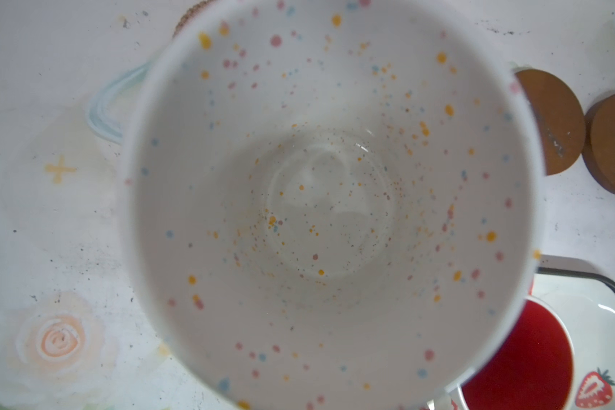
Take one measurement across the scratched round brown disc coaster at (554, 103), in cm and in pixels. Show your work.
Physical size ≈ 10.0 cm
Edges: (542, 71), (571, 165)
Size in pixels = √((571 − 542)² + (165 − 71)²) = 98 px
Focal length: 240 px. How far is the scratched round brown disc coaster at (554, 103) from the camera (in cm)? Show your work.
Depth = focal length × physical size ÷ size in pixels = 240 × 10.0 ÷ 98 = 24.5 cm
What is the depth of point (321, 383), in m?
0.06
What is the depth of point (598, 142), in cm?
26.3
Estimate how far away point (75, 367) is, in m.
0.20
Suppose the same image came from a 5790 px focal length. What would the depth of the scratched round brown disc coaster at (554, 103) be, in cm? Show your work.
Depth = focal length × physical size ÷ size in pixels = 5790 × 10.0 ÷ 98 = 590.8 cm
